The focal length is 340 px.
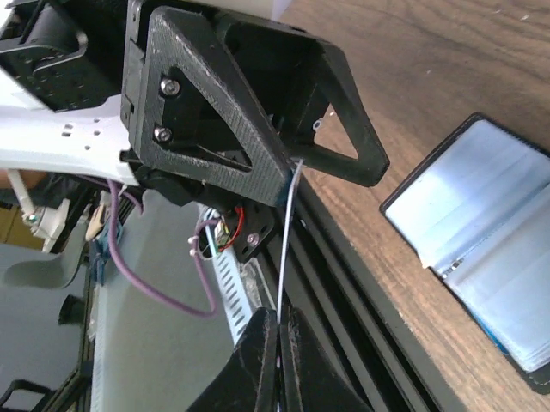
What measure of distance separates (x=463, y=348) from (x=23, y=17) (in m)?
0.35

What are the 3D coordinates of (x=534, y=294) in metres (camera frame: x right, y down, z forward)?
(0.143, 0.049, 0.182)

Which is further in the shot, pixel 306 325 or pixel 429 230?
pixel 429 230

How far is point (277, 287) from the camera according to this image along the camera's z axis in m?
0.34

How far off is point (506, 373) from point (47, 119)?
0.43 metres

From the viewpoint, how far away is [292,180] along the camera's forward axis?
0.11m

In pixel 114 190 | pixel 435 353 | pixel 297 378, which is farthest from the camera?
pixel 114 190

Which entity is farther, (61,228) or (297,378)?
(61,228)

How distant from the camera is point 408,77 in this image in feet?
1.02

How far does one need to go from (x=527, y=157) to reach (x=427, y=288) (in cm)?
10.6

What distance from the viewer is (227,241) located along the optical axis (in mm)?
413

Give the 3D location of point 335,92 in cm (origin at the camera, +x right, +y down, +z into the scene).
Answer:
(3.0, -5.5, 16.1)

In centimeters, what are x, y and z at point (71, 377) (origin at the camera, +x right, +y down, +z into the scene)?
(-37.7, 32.1, 62.1)

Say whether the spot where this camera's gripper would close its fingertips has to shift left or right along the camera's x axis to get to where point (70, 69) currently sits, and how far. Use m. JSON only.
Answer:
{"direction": "left", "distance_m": 0.130}

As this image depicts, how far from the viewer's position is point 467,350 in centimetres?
20.6

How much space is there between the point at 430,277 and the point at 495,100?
0.14 m

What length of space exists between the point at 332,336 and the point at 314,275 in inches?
2.25

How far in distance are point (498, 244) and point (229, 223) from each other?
299mm

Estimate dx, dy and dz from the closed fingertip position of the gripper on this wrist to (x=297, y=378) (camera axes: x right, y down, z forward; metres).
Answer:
(0.003, -0.003, -0.034)

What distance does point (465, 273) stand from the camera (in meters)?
0.21

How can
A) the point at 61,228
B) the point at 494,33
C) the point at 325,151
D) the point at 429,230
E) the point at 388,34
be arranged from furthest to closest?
the point at 61,228 > the point at 388,34 > the point at 494,33 > the point at 429,230 > the point at 325,151

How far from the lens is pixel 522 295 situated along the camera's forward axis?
0.18 m

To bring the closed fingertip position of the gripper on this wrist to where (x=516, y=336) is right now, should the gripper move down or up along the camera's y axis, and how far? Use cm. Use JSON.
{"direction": "down", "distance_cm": 3.7}

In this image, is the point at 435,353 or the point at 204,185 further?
the point at 204,185

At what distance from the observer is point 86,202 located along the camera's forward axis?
3.789 ft

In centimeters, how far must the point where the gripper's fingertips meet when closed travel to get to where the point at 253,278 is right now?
28.2

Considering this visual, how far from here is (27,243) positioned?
276.1 cm
